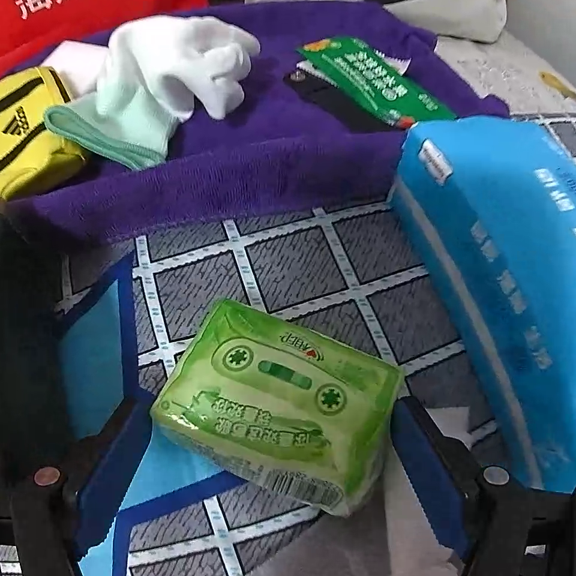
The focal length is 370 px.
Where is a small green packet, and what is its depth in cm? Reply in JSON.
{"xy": [374, 78], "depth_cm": 21.4}
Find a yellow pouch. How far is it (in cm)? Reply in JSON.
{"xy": [20, 132], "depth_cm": 16.0}
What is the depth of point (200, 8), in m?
0.23
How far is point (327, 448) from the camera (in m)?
0.10
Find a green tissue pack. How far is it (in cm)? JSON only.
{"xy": [278, 402], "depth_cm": 10.7}
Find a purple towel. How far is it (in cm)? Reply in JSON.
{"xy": [218, 186], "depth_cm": 15.2}
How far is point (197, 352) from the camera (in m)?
0.12
